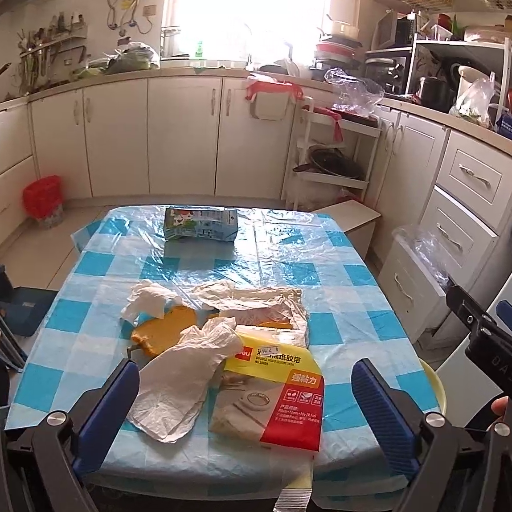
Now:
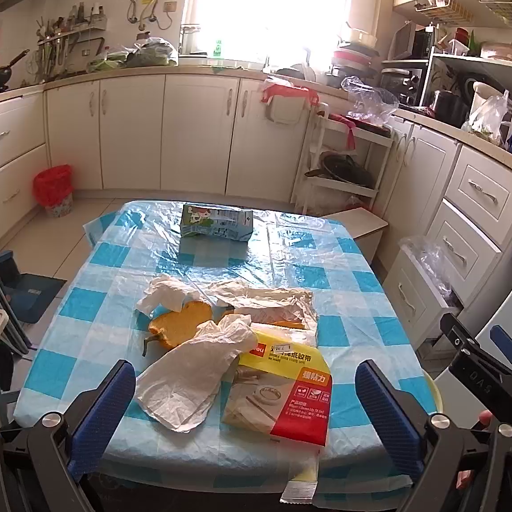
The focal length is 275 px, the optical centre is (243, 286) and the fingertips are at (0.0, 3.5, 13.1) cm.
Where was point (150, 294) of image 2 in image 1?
[133, 301]
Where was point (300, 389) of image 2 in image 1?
[289, 393]
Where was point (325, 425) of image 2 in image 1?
[319, 429]
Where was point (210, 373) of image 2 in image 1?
[196, 380]
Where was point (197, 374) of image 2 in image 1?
[182, 382]
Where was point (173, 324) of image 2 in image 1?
[157, 330]
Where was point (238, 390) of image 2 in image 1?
[224, 396]
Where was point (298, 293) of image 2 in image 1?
[286, 292]
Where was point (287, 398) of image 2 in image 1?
[276, 403]
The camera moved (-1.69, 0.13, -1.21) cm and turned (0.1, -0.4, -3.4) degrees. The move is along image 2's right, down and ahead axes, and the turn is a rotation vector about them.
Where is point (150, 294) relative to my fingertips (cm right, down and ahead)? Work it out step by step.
Match in image 1: (133, 301)
Lens distortion: too large to triangulate
Depth by eye ~ 32.0 cm
Right of the camera ~ -11.2 cm
Down from the camera ~ 1.0 cm
Offset = (right, down, depth) - fingertips = (-11.2, 1.0, 32.0) - (0.0, 3.5, 13.1) = (-11.2, -2.5, 18.9) cm
Between the fingers? no
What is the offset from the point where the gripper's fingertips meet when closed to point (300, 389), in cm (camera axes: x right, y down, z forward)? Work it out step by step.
Match in image 1: (289, 393)
Lens distortion: too large to triangulate
Depth by eye ~ 25.3 cm
Right of the camera ~ 5.6 cm
Down from the camera ~ 10.2 cm
Offset = (right, down, depth) - fingertips = (5.6, 10.2, 25.3) - (0.0, 3.5, 13.1) = (5.6, 6.7, 12.2) cm
Between the fingers? no
